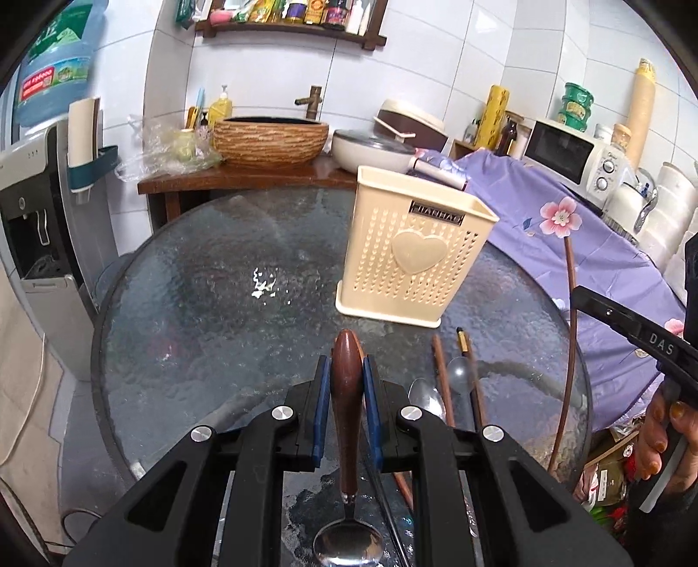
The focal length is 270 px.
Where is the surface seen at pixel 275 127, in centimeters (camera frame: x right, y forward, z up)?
(-19.6, 59.9, 44.6)

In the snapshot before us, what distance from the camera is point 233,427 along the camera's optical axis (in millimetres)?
185

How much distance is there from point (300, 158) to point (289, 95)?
0.443m

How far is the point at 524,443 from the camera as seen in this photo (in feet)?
0.683

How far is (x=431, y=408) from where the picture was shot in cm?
21.2

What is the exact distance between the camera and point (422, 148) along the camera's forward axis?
91.8 centimetres

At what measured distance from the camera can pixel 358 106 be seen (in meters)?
0.959

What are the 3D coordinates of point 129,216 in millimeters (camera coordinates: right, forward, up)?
(-724, 636, 253)

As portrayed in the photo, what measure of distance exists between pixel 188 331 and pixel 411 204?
10.04 inches

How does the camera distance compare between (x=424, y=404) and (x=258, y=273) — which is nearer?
(x=424, y=404)

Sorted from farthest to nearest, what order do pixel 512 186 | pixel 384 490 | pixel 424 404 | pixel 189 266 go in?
pixel 512 186, pixel 189 266, pixel 424 404, pixel 384 490

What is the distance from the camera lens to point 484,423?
219 millimetres

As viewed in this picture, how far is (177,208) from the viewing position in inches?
25.55

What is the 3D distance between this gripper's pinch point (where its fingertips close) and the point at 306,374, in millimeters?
125

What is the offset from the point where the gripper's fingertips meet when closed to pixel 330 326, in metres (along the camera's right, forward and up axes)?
(-0.020, 0.164, -0.001)

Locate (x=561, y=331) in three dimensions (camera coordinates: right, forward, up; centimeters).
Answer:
(39.4, 37.6, -7.0)

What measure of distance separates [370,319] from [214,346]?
0.579 ft

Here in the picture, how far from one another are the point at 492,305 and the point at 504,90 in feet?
3.796

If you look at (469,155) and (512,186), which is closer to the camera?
(512,186)

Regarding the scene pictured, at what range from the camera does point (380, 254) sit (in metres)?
0.259

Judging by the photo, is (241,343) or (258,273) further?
(258,273)

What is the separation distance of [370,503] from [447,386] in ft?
0.455

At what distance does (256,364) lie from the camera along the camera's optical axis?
0.238 meters

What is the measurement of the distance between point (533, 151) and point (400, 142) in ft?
1.983

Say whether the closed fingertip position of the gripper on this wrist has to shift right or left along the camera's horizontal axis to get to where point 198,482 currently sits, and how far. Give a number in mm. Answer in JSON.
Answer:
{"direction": "left", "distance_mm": 38}

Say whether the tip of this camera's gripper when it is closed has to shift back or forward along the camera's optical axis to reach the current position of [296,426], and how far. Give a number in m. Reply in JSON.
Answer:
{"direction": "back", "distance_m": 0.054}

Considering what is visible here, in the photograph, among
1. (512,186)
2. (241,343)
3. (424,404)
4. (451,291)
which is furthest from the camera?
(512,186)
